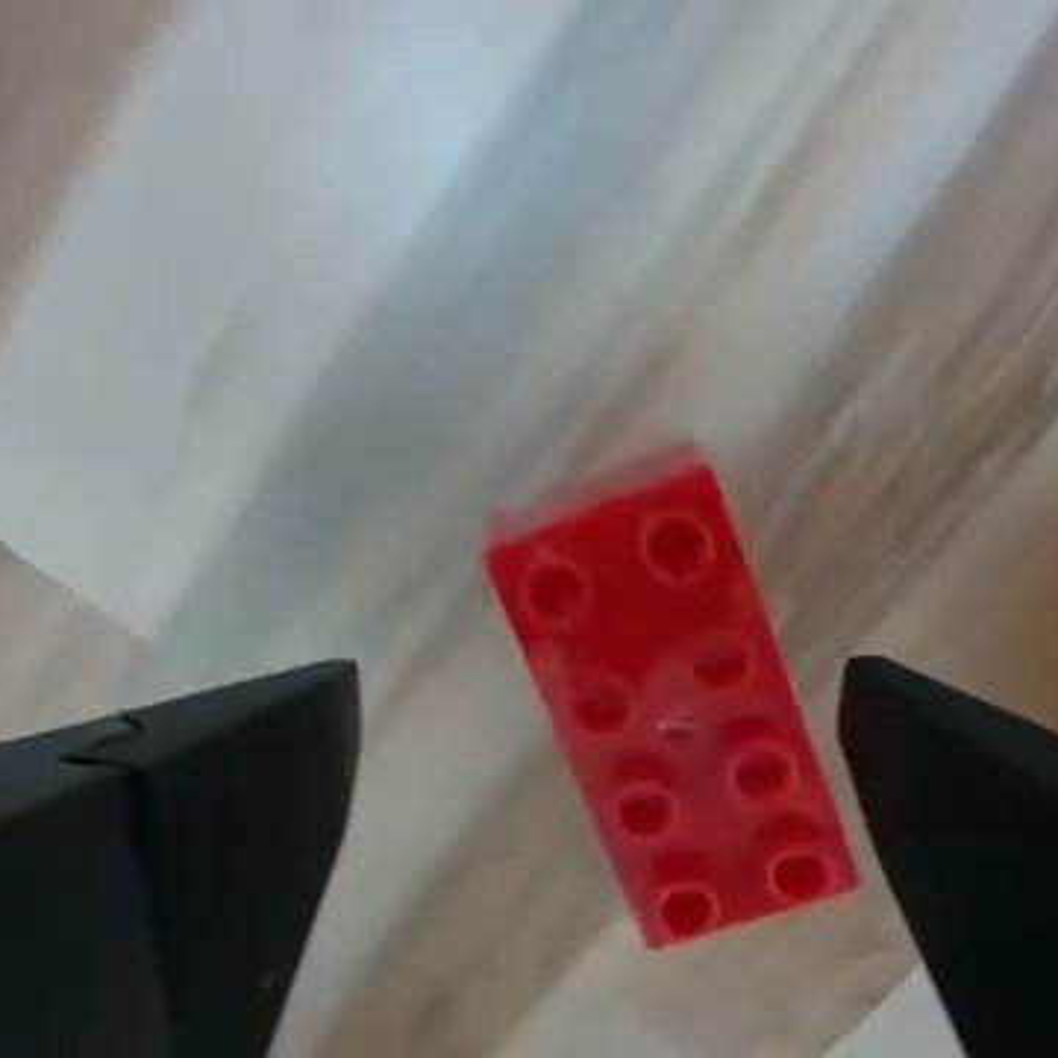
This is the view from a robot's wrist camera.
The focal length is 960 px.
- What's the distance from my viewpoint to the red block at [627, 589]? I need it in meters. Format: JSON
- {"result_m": 0.116}
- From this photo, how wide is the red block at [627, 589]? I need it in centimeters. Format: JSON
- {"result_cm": 2.9}
